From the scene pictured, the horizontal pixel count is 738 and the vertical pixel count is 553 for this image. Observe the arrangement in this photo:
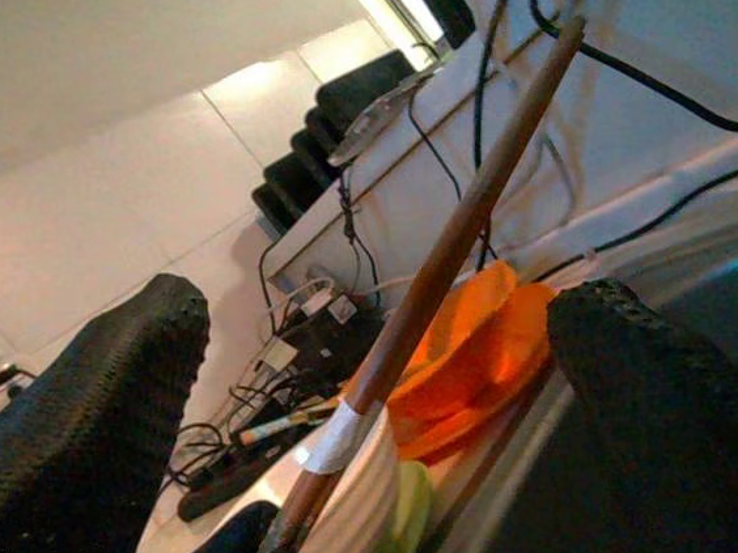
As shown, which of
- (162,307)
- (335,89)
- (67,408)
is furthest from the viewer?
(335,89)

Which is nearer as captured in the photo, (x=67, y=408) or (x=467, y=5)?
(x=67, y=408)

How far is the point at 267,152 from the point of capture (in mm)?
1065

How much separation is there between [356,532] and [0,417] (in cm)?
24.2

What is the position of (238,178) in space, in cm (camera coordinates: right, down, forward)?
(-25.7, -19.5, 102.2)

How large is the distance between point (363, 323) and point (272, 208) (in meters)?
0.290

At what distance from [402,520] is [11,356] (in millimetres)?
738

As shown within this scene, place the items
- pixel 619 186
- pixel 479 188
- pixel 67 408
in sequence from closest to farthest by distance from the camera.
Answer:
pixel 67 408 < pixel 479 188 < pixel 619 186

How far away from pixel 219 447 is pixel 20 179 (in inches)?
21.76

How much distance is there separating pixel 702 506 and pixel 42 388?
0.267 feet

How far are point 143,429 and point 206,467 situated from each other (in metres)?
0.736

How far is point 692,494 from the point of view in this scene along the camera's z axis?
0.219 ft

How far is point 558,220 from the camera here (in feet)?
1.763

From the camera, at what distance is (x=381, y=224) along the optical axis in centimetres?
70.6

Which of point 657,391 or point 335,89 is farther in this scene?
point 335,89

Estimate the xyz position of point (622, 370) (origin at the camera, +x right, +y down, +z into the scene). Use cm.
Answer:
(3.8, 1.4, 8.1)

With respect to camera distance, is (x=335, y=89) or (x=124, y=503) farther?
(x=335, y=89)

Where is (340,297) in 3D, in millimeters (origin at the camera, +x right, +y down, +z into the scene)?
(-43, 31, 814)

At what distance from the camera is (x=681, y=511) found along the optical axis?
0.068 m

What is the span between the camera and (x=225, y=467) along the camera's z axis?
0.709m

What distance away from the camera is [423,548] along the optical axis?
30.3cm

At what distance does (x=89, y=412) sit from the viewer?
61 mm

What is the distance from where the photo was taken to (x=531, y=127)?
13.3 centimetres
